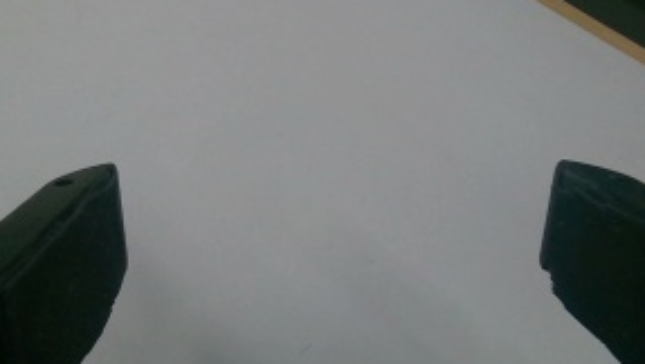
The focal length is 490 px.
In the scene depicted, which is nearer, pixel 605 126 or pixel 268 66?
pixel 268 66

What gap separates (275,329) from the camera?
15.2 centimetres

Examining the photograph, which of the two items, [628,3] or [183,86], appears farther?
[628,3]

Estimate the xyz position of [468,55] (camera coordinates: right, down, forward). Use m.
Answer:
(0.089, -0.078, 0.300)

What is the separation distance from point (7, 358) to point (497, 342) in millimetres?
161

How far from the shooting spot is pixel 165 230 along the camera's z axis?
159 mm

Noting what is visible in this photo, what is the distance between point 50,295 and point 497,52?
1.003ft

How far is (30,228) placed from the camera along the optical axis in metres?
0.067

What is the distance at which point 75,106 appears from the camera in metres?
0.176

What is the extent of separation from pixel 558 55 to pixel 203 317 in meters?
0.307

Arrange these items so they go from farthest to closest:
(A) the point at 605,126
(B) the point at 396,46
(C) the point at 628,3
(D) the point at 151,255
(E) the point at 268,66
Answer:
1. (C) the point at 628,3
2. (A) the point at 605,126
3. (B) the point at 396,46
4. (E) the point at 268,66
5. (D) the point at 151,255

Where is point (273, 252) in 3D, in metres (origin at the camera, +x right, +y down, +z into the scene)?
(-0.017, 0.024, 0.168)

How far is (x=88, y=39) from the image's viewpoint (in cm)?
20.0

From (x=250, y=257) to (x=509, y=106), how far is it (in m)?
0.184

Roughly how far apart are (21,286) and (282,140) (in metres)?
0.147

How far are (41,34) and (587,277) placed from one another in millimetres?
209

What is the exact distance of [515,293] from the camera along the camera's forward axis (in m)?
0.196

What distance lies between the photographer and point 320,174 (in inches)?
7.80

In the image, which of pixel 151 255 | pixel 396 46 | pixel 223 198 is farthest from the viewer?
pixel 396 46

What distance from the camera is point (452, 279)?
0.189 m

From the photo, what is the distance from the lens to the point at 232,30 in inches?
9.34

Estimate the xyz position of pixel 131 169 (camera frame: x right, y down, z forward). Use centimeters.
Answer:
(-6.7, -0.4, 16.8)
